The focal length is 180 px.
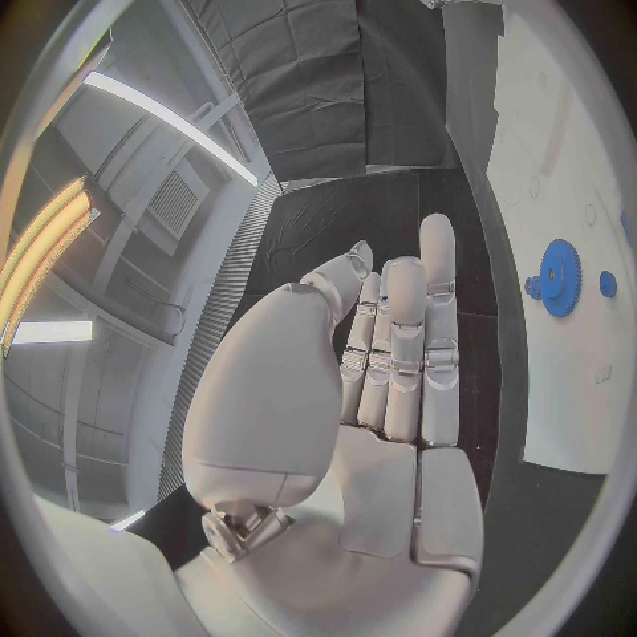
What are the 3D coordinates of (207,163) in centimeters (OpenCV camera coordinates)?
(-121.4, -133.6, 143.2)

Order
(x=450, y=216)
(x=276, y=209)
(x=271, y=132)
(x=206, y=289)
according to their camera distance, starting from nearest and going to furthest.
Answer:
1. (x=450, y=216)
2. (x=271, y=132)
3. (x=276, y=209)
4. (x=206, y=289)

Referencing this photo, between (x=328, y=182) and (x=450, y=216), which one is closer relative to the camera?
(x=450, y=216)

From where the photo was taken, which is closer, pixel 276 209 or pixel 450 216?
pixel 450 216

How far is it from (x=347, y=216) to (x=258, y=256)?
62.1cm

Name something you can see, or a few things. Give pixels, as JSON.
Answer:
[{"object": "gear", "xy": [562, 275]}]

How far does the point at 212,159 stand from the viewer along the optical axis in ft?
4.786

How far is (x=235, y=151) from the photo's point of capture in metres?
1.708

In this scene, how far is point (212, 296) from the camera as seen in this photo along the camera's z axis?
140.3cm

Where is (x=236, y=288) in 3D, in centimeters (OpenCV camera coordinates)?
(-64.3, -19.0, 128.5)

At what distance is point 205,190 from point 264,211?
77.0 cm

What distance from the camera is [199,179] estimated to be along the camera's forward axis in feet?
4.585

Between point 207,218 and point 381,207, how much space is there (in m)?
1.704

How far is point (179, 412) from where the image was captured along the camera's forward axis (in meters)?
1.142

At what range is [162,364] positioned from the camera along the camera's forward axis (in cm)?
122.6

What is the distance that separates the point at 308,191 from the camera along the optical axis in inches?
46.13

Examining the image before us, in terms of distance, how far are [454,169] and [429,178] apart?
0.211 m

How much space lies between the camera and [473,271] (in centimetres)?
64.2
